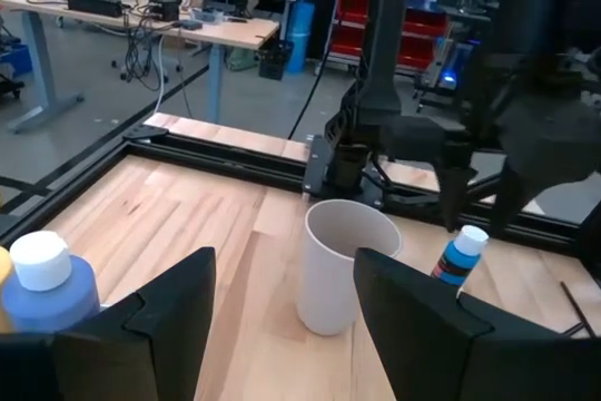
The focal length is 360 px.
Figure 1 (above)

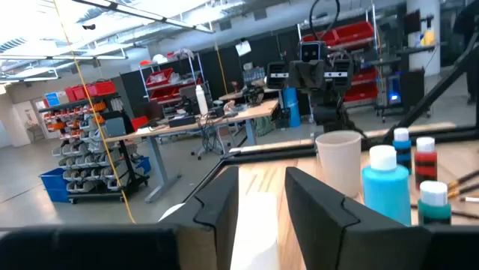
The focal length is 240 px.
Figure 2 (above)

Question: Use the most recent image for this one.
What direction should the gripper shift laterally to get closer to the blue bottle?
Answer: Right

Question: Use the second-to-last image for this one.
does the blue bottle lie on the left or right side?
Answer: Left

